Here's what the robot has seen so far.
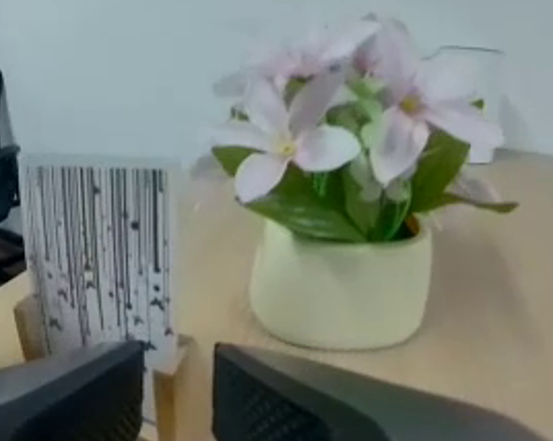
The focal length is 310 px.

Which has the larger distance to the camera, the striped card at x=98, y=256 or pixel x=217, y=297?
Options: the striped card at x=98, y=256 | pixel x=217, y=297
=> pixel x=217, y=297
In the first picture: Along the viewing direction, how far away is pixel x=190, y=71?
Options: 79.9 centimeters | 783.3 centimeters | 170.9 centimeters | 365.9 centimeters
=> 79.9 centimeters
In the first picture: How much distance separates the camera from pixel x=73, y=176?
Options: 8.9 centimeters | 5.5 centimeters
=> 8.9 centimeters
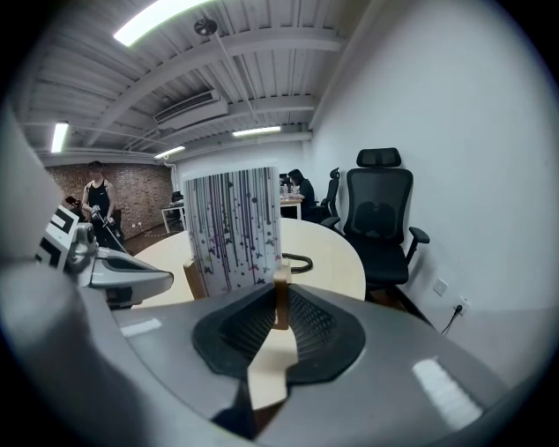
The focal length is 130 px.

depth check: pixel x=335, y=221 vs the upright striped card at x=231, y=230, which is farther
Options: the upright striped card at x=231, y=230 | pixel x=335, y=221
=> pixel x=335, y=221
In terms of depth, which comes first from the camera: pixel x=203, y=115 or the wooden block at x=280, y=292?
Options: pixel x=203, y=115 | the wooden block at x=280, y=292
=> the wooden block at x=280, y=292
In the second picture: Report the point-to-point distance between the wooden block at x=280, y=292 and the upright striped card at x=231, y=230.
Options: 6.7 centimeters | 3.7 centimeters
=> 6.7 centimeters
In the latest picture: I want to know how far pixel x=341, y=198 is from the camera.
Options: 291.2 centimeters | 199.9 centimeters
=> 199.9 centimeters
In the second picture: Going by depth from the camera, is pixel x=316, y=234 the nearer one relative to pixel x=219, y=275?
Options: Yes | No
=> No
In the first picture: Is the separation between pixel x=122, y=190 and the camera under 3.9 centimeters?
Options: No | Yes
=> No
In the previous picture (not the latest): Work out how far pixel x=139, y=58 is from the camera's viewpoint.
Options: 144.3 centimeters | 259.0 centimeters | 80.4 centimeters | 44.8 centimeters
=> 80.4 centimeters
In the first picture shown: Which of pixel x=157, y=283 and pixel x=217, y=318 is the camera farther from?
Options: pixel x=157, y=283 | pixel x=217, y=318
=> pixel x=217, y=318
